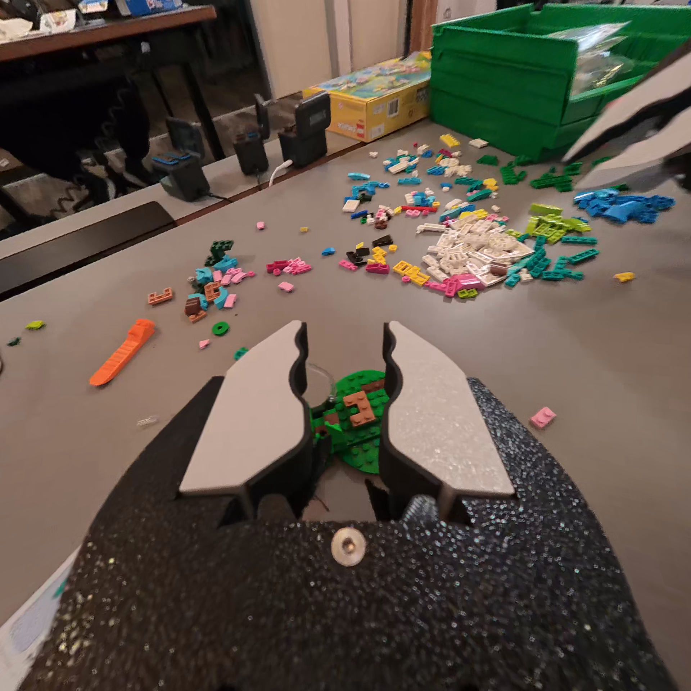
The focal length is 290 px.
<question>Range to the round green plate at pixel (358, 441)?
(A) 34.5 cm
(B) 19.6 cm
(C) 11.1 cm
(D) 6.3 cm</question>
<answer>(B) 19.6 cm</answer>
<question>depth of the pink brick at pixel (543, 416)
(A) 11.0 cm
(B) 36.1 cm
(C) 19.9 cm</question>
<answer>(C) 19.9 cm</answer>
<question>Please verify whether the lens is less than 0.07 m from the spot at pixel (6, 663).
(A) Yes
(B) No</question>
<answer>(B) No</answer>
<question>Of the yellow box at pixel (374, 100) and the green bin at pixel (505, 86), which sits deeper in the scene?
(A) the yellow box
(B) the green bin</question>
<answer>(A) the yellow box</answer>
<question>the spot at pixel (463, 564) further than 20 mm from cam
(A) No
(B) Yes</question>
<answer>(B) Yes</answer>
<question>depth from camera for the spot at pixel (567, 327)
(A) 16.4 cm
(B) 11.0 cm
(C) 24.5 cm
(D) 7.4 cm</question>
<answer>(C) 24.5 cm</answer>
